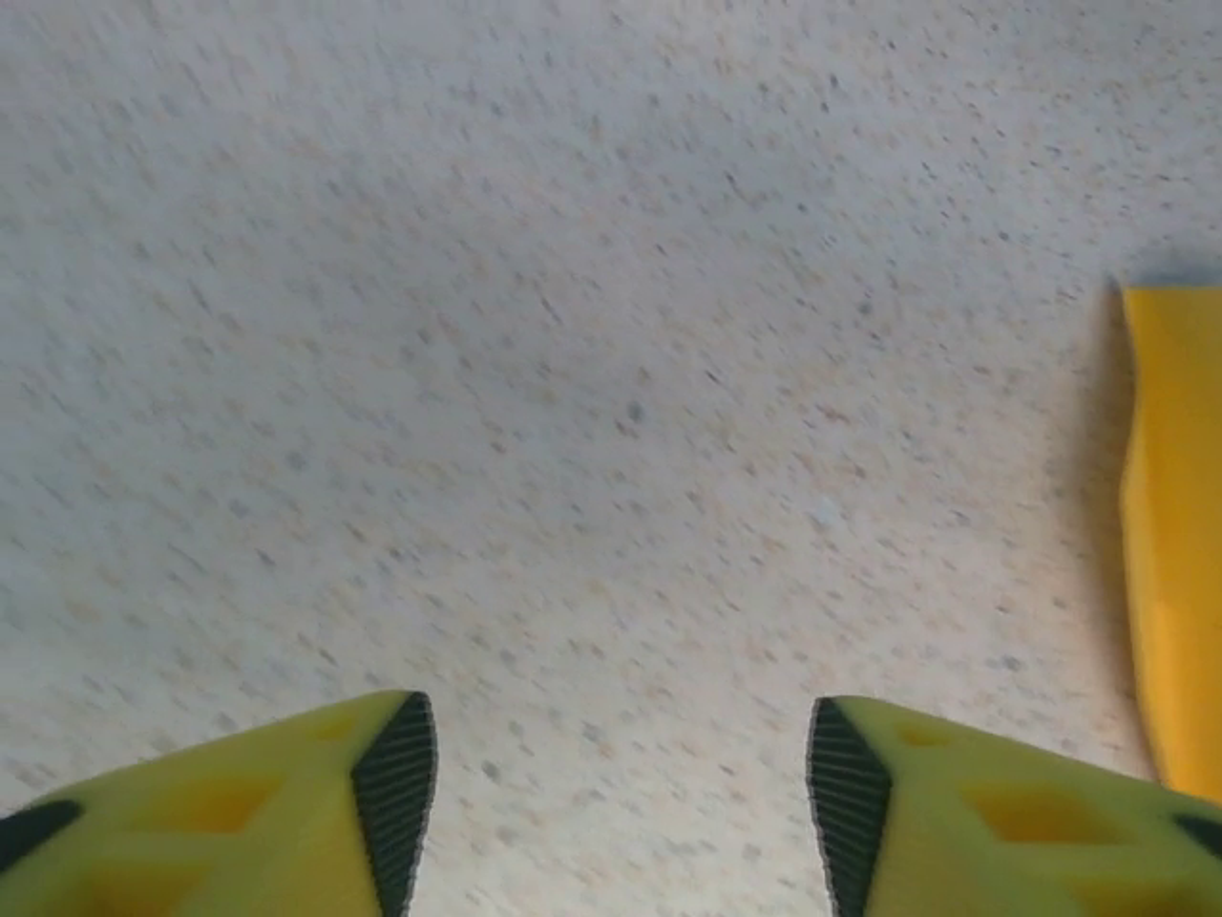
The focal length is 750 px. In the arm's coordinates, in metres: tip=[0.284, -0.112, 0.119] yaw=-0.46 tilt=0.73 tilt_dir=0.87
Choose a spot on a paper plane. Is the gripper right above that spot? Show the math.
Paper plane: pixel (1175, 553)
Going straight down, the gripper lands at: (538, 679)
Offset right in the picture ~ 0.197 m
Offset up in the picture ~ 0.036 m
Picture right, in the arm's axes = (cos(yaw), sin(yaw)) = (cos(-0.46), sin(-0.46)) = (0.896, -0.444)
Picture up, in the arm's axes = (-sin(yaw), cos(yaw)) = (0.444, 0.896)
Move = offset right * picture right + offset up * picture up = 0.197 * (0.896, -0.444) + 0.036 * (0.444, 0.896) = (0.192, -0.055) m
New position = tip + move = (0.284, -0.112) + (0.192, -0.055) = (0.476, -0.167) m
Distance to move = sqrt(0.192**2 + (-0.055)**2) = 0.200 m
Lined up (within 0.02 m)? 0.200 >= 0.02, so no
